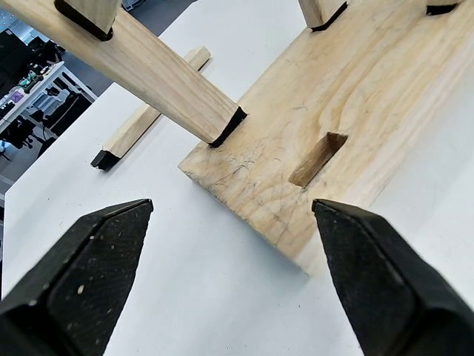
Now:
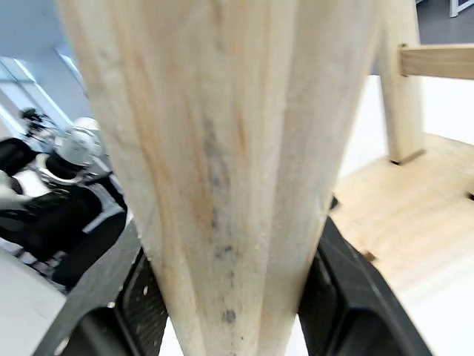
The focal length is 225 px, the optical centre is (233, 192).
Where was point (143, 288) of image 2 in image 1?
on the gripper
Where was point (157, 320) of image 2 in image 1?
on the gripper
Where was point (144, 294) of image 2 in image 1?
on the gripper
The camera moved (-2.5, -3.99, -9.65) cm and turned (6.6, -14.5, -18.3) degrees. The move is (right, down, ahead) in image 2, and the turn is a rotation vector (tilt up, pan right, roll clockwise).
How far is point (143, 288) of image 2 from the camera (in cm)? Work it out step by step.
Match in image 1: it moves with the camera, so can't triangulate
Estimated depth ≈ 5.9 cm
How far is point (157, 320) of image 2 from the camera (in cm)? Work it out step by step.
Match in image 1: it moves with the camera, so can't triangulate
Estimated depth ≈ 6.6 cm
